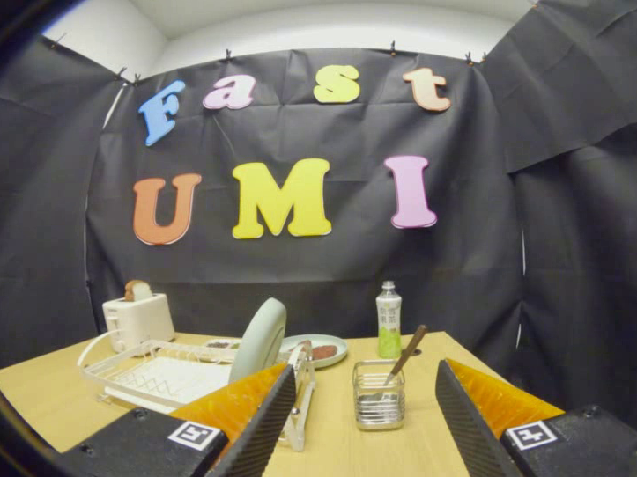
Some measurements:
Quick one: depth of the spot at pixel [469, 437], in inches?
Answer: Maybe 2.6 in.
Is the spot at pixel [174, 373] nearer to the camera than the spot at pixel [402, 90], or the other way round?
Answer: Going with the spot at pixel [174, 373].
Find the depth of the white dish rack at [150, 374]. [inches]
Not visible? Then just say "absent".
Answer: Somewhere near 17.6 in.
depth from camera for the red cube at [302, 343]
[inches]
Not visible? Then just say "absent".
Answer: absent
